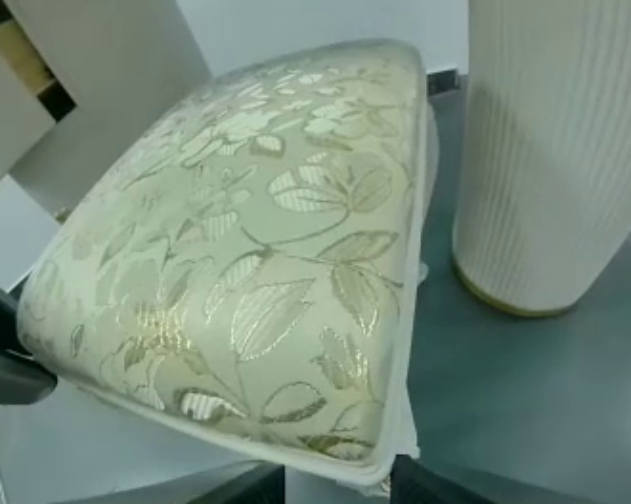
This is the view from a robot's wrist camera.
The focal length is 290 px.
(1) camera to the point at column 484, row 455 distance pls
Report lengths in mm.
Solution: about 288 mm
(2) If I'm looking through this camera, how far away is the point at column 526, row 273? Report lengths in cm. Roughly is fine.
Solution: about 35 cm
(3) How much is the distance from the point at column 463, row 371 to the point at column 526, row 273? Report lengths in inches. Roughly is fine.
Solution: about 7 in
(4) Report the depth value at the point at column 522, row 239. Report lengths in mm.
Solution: about 316 mm
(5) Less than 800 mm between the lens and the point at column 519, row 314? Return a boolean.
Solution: true
